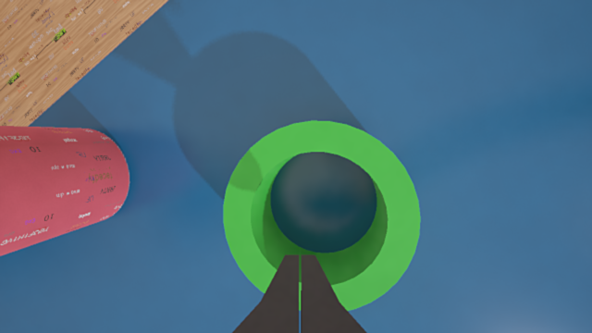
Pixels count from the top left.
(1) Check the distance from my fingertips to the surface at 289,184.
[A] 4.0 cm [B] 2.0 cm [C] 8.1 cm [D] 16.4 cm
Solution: [C]
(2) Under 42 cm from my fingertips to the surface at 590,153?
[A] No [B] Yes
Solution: [B]
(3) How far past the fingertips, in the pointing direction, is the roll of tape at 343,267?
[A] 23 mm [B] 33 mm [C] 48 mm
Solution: [B]
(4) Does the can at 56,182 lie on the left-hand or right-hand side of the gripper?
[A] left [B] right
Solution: [A]
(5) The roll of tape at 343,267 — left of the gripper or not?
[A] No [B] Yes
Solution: [A]
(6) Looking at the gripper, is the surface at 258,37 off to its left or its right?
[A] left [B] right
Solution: [A]
